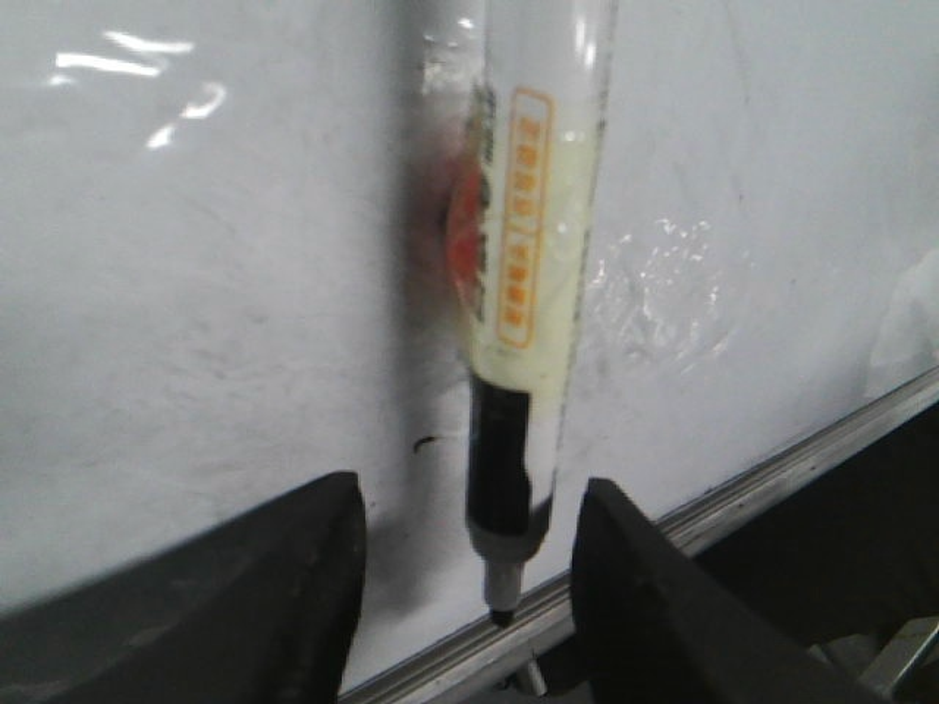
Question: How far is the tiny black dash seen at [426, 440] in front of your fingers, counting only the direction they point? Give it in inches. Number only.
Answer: 0.9

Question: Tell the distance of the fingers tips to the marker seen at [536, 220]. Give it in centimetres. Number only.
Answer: 5.4

